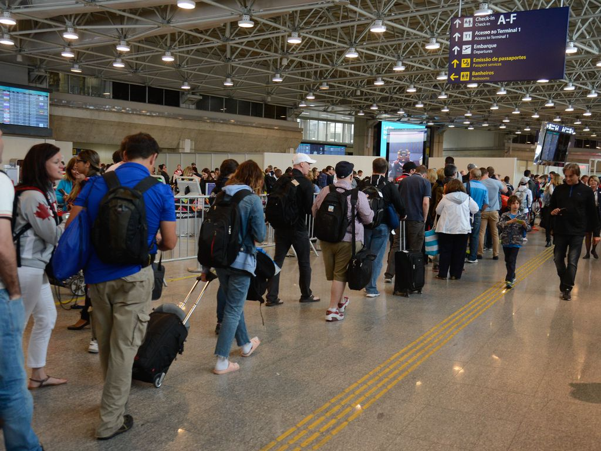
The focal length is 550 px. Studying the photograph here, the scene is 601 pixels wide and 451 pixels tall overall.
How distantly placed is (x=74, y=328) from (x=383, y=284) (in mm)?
4663

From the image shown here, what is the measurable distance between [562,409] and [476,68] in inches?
351

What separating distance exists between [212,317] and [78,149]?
23.7 m

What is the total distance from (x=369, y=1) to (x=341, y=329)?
1233 cm

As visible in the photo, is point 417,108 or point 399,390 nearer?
point 399,390

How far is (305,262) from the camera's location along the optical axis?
6.88 meters

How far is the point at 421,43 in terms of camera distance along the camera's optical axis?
22.9 meters

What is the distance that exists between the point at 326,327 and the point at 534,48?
302 inches

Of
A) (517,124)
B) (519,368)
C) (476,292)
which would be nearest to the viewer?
(519,368)

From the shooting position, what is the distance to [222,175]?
230 inches

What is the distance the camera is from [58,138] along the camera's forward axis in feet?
81.9

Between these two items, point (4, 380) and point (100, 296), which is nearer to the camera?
point (4, 380)

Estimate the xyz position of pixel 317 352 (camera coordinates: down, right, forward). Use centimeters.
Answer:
(119, 16, 515)

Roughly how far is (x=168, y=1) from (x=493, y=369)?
11.8 meters

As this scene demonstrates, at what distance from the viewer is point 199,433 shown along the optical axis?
348cm

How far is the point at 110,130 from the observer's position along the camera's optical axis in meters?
26.2

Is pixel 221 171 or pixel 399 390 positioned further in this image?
pixel 221 171

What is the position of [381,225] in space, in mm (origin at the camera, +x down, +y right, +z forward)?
(-4, 1066, 7242)

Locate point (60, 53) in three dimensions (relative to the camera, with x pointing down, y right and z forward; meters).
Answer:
(-7.00, -9.80, 22.34)

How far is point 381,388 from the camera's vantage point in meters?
4.30

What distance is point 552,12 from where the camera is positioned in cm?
1023

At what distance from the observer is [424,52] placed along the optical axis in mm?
23469

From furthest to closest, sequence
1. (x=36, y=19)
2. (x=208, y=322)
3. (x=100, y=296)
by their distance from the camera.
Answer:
1. (x=36, y=19)
2. (x=208, y=322)
3. (x=100, y=296)
